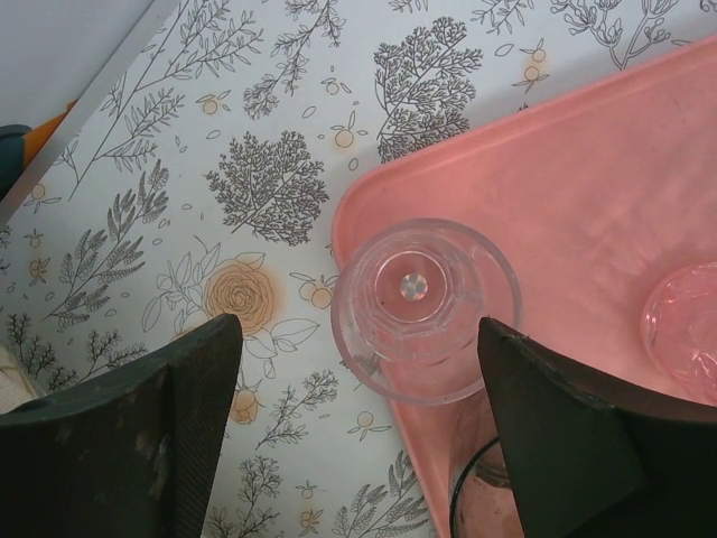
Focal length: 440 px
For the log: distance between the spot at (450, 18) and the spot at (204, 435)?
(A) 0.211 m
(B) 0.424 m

(A) 0.211 m

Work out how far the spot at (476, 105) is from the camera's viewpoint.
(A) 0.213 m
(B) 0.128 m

(A) 0.213 m

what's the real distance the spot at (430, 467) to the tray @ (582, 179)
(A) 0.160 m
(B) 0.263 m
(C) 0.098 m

(A) 0.160 m

